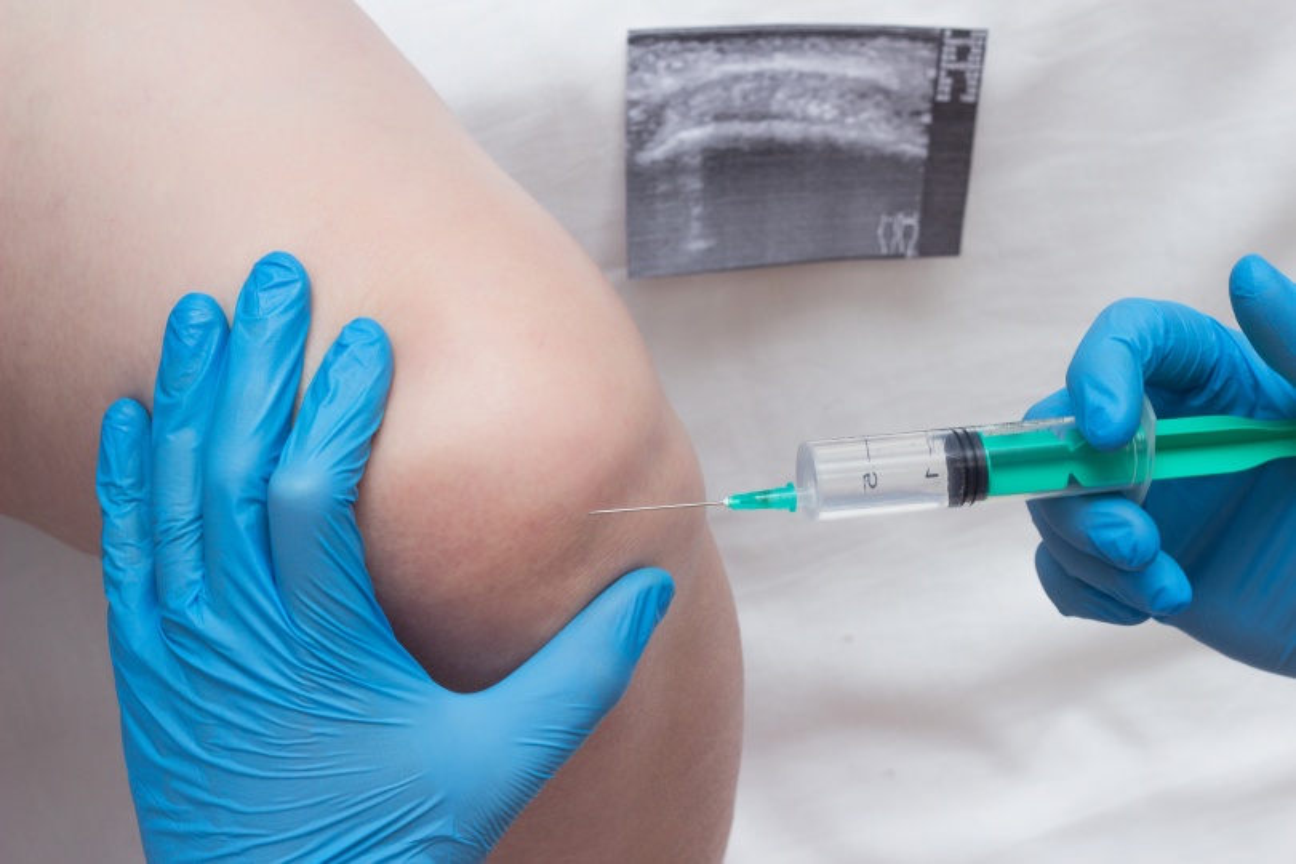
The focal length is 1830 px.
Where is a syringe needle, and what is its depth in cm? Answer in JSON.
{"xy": [660, 508], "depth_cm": 35.8}
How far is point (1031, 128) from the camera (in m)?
0.543
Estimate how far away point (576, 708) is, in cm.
35.7
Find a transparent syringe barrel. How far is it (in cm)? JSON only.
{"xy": [967, 466], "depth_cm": 38.5}
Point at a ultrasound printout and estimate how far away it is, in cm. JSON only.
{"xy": [796, 143], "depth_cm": 51.4}
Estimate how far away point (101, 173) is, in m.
0.362
